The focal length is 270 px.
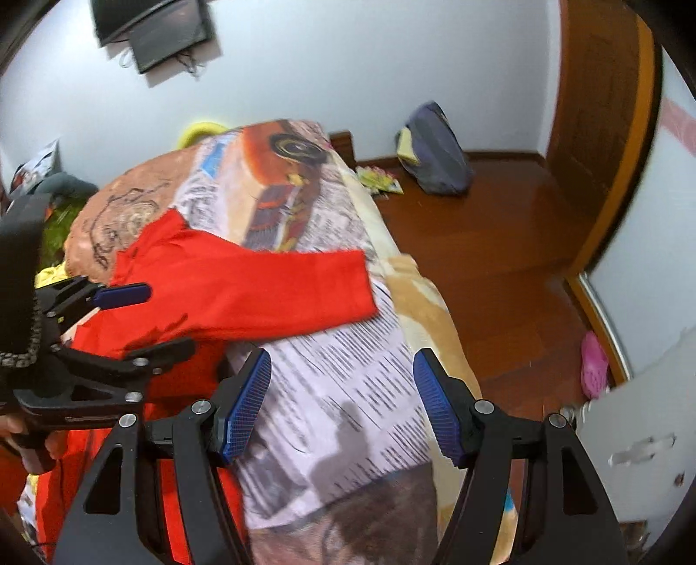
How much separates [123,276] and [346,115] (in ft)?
4.00

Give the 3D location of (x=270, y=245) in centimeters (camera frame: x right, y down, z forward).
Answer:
(-10.1, -6.2, 37.9)

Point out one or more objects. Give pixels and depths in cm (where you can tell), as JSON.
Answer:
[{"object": "tan blanket", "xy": [416, 303], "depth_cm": 27.5}, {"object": "pink slipper", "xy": [594, 364]}, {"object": "black screen", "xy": [153, 25]}, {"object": "dark bag", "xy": [436, 153], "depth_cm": 107.3}, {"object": "wooden floor", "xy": [500, 261], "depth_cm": 90.7}]

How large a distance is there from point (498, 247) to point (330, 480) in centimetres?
107.2

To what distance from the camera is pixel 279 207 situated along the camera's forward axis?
437 mm

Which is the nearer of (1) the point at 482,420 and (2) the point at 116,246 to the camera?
(1) the point at 482,420

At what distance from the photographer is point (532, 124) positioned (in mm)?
1152

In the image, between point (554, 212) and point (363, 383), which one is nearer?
point (363, 383)

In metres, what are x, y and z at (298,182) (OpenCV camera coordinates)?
(-0.079, -0.200, 0.474)

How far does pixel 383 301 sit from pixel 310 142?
1.583 ft

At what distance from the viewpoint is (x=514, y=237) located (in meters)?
0.97

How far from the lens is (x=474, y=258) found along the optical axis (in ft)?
3.06

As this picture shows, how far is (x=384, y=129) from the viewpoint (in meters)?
1.22

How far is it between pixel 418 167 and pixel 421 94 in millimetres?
430

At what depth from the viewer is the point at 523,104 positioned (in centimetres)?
104.9

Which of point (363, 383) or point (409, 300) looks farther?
point (409, 300)

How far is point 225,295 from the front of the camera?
252 mm

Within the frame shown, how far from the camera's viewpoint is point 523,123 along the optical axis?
1159 millimetres
